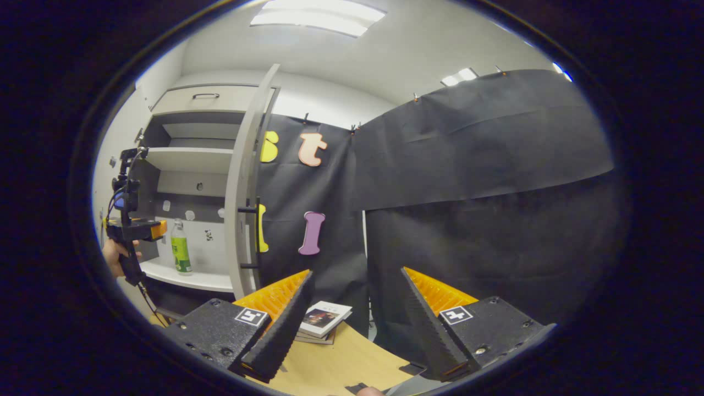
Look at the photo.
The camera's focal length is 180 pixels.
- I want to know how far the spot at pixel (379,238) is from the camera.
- 1014 millimetres
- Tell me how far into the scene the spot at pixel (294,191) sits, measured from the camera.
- 1061 millimetres
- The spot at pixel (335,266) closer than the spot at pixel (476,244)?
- No
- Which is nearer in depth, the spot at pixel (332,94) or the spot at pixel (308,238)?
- The spot at pixel (308,238)
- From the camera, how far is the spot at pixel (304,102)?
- 1254 millimetres
